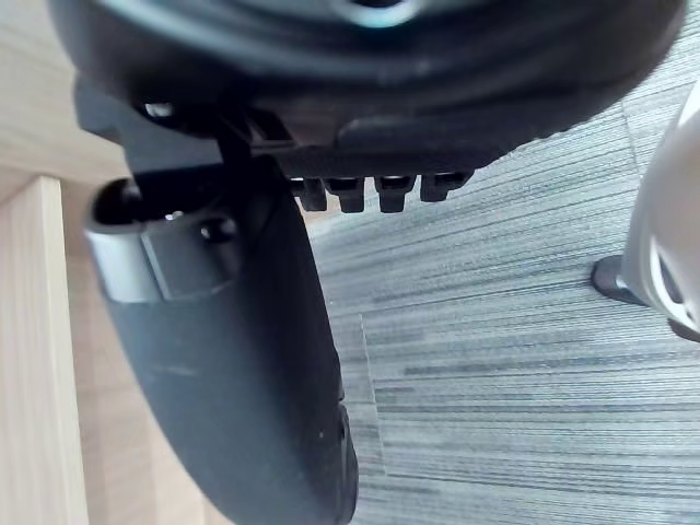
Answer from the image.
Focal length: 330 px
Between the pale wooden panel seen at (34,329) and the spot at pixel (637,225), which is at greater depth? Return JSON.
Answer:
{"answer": "pale wooden panel seen at (34,329)"}
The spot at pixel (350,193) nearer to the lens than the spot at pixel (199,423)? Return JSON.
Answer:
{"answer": false}
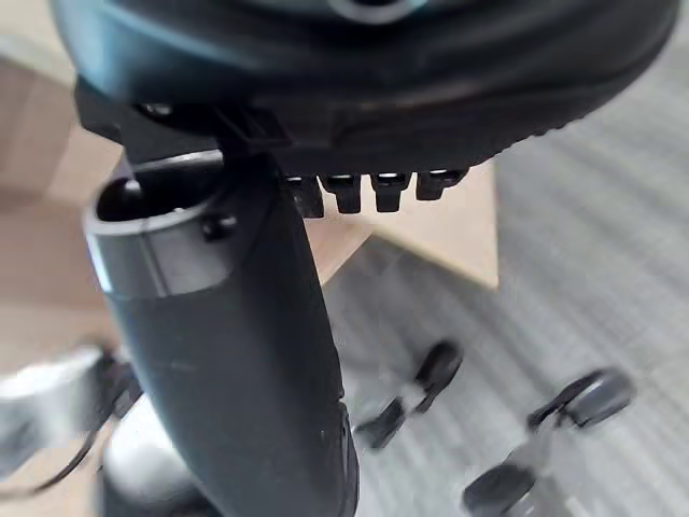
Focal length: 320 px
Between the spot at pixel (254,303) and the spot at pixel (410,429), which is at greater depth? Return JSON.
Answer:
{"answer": "spot at pixel (410,429)"}
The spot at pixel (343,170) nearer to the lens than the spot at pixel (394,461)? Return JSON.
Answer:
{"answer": true}
